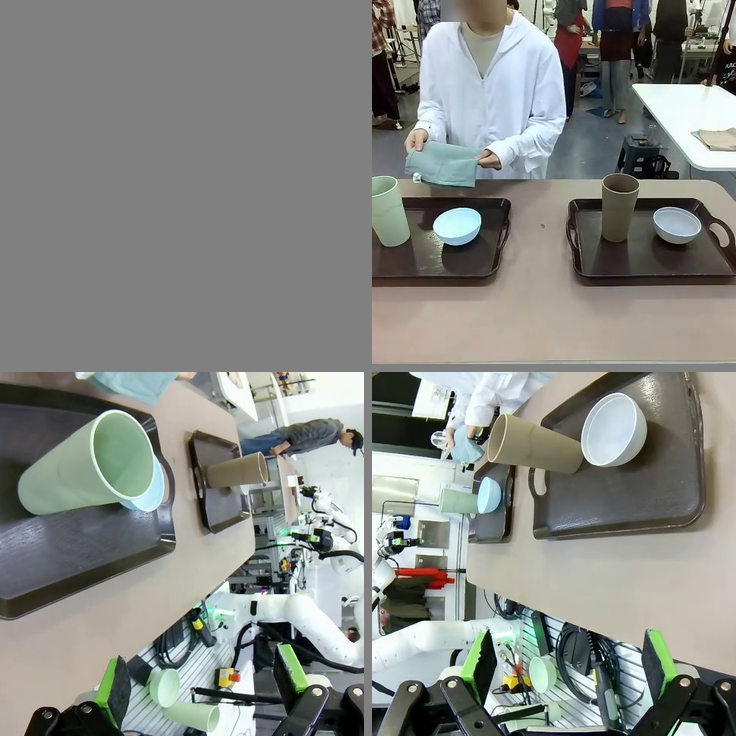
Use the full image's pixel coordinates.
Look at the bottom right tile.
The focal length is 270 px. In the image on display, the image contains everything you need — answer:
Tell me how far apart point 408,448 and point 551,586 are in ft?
13.876

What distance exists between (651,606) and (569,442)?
31.4 centimetres

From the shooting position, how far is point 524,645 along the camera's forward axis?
973mm

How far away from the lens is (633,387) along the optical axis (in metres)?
0.384

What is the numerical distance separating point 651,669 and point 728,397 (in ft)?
1.082

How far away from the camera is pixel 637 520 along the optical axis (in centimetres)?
37.9

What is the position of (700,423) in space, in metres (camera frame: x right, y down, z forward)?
(0.166, -0.150, 0.259)

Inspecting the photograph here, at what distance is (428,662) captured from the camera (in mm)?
3824

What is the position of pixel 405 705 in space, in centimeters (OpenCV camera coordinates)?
(-5.6, 5.5, 8.1)

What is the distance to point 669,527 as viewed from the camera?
0.334 meters

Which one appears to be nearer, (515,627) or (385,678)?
(515,627)

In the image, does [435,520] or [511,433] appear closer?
[511,433]

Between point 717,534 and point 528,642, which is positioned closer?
point 717,534

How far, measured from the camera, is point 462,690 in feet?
0.305

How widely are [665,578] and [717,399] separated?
0.247 meters

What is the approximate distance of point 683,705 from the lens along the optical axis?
8.0cm

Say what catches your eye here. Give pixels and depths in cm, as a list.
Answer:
- whitish bowl (614, 419): 39.3 cm
- brown cup (533, 448): 42.8 cm

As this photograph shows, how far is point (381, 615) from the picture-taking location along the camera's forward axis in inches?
141.28
